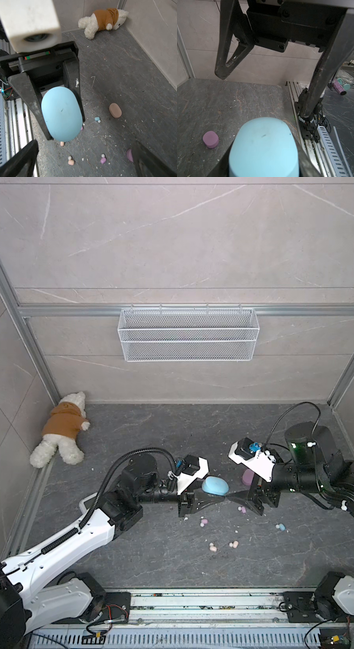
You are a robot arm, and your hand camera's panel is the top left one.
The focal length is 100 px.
estimated width of the peach case at pixel [115, 110]:
46 millimeters
less depth (the blue charging case at pixel [61, 113] vs the peach case at pixel [115, 110]):
the blue charging case
true distance the peach case at pixel [115, 110] to the blue charging case at pixel [61, 113]:
352 millimeters
